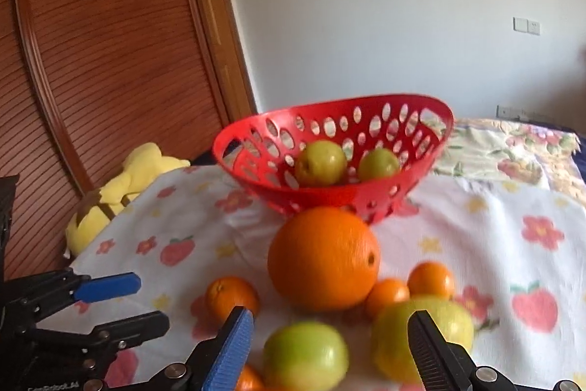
Prompt: Tell me how wide the large orange @ 323,257 is. [inches] Round it. Leave out the unit.
Response: 3

Prompt: Of the red basket and the top orange @ 431,277, which one is farther from the camera?
Response: red basket

Prompt: What's the camera depth reading for the large orange @ 323,257? [inches] Round it. Leave out the unit.
Response: 8

